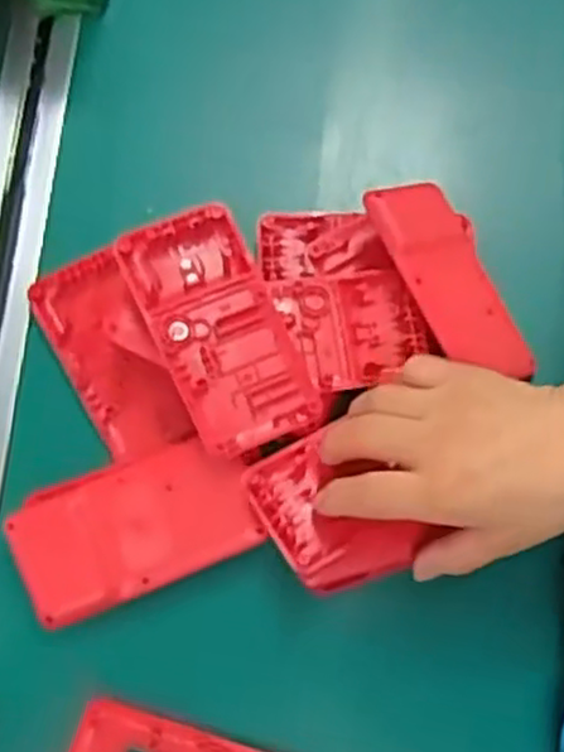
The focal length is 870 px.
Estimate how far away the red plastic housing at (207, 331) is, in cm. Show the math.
Edges: (163, 218), (271, 442)
Actual size ≈ 12.2 cm
Apparent size = √((271 − 163)² + (442 − 218)²) = 249 px
Distance from the camera = focal length × actual size / apparent size = 870 × 12.2 / 249 = 42.6 cm
